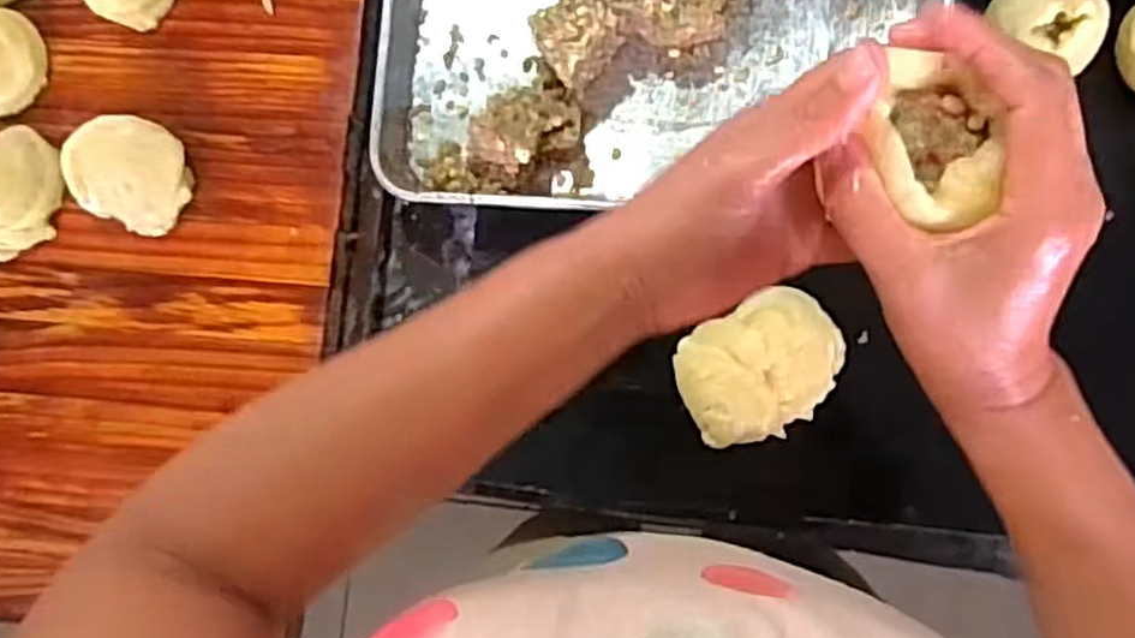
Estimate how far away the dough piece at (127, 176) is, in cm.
62.2
